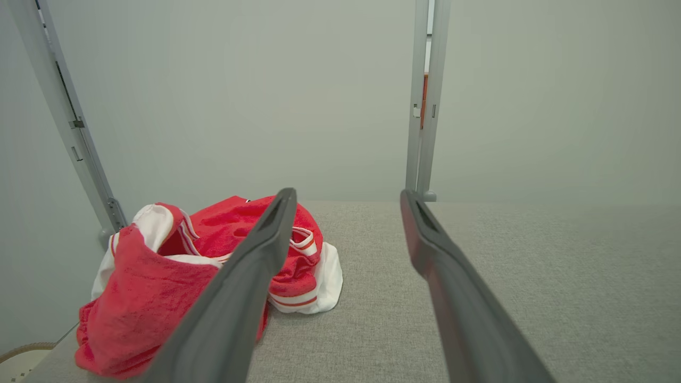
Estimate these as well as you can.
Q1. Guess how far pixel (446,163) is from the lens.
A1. ~76.4 centimeters

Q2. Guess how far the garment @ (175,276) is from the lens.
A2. ~18.5 centimeters

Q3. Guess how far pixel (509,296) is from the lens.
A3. ~26.4 centimeters

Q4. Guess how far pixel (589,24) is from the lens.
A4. ~59.8 centimeters

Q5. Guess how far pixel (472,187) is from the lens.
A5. ~78.6 centimeters

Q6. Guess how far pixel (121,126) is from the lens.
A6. ~76.8 centimeters

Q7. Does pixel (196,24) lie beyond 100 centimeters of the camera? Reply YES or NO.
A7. NO

